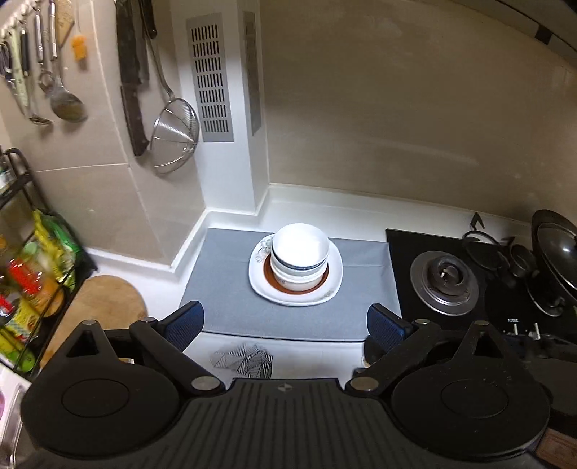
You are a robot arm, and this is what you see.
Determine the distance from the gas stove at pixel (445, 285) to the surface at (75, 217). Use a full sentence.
The estimated distance from the surface at (75, 217) to the gas stove at pixel (445, 285) is 0.923 metres.
